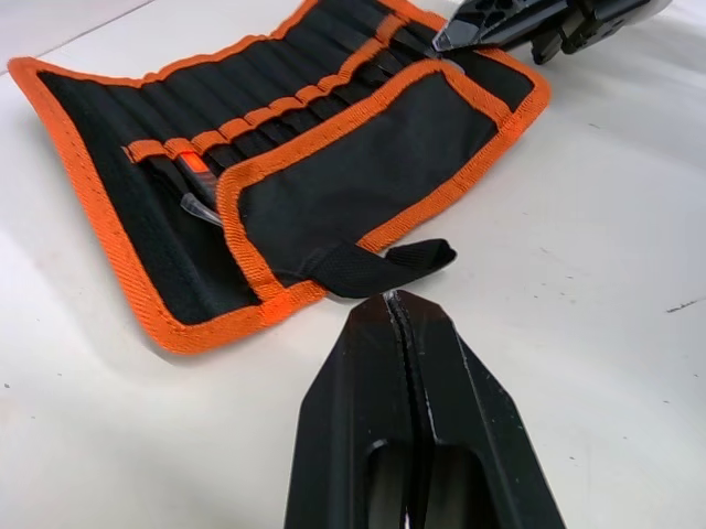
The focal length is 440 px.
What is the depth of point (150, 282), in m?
0.151
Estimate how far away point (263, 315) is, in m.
0.154
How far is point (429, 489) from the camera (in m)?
0.061
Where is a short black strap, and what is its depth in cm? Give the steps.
Location: (375, 261)
Edge pixels: (302, 271), (443, 267)
Size in the image = sqrt((443 - 302)^2 + (271 - 267)^2) = 141 px
Actual size ≈ 5.4 cm
Depth = focal length * actual size / size in the image = 440 * 5.4 / 141 = 16.9 cm
